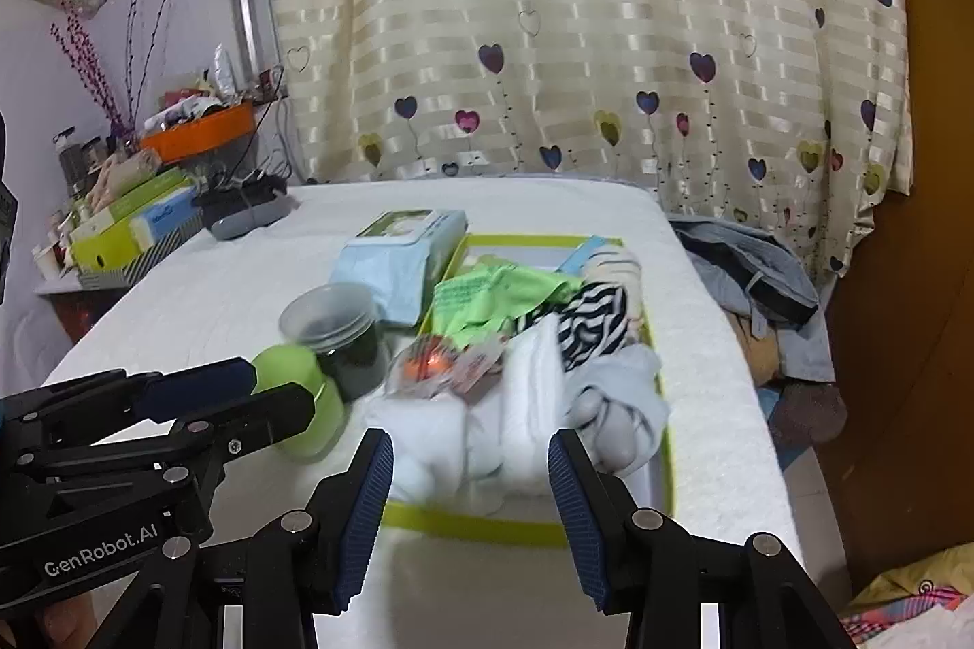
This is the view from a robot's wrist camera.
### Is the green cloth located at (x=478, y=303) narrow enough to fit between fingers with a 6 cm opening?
Yes

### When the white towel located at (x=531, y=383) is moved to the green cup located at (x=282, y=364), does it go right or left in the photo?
Left

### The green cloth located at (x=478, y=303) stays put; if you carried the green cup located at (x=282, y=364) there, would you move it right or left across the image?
Right

